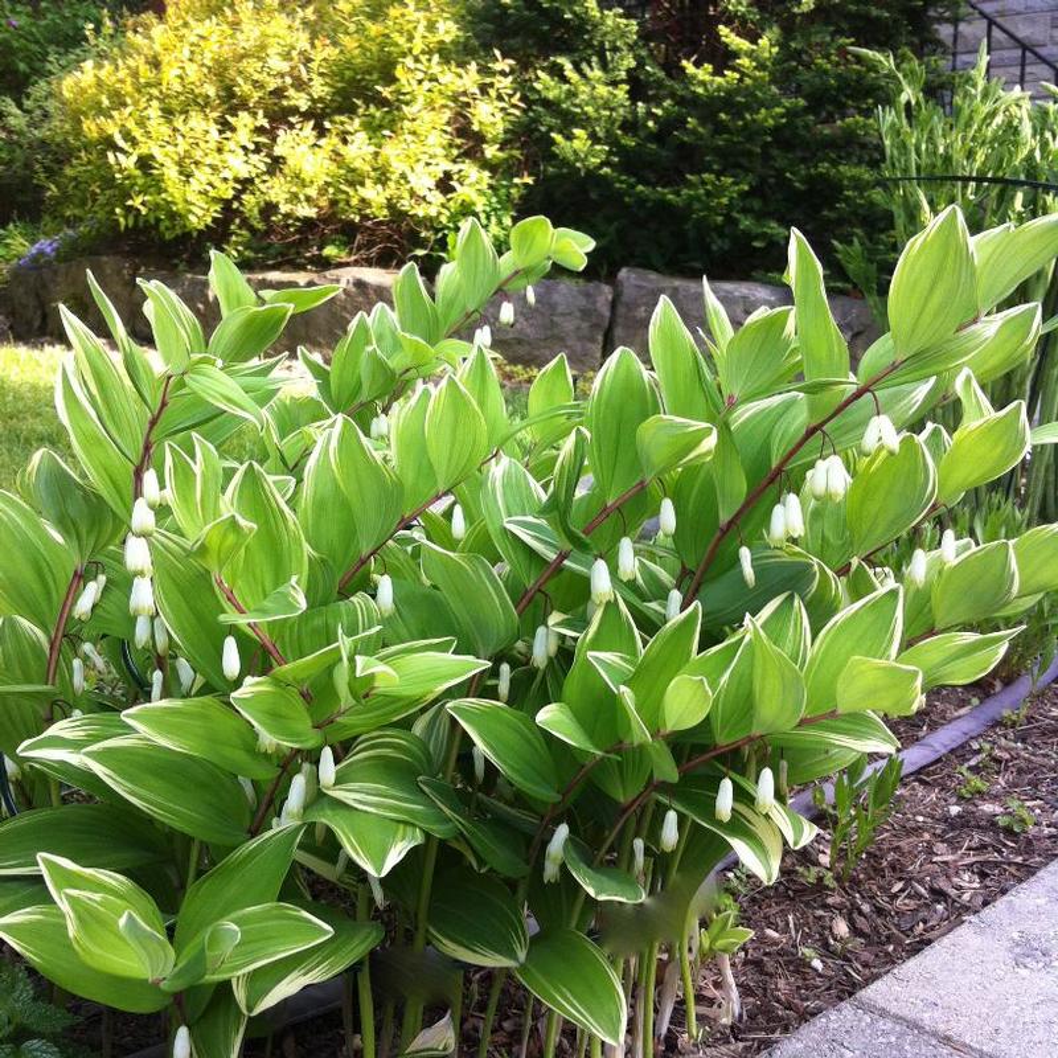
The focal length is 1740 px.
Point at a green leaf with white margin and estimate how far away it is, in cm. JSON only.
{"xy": [173, 787], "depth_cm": 106.2}
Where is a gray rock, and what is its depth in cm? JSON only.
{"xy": [729, 295], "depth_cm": 383.3}
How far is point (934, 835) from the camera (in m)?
1.742
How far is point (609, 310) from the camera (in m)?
4.019
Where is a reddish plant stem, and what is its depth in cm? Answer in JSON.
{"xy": [774, 479], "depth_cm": 112.0}
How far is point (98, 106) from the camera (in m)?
4.398
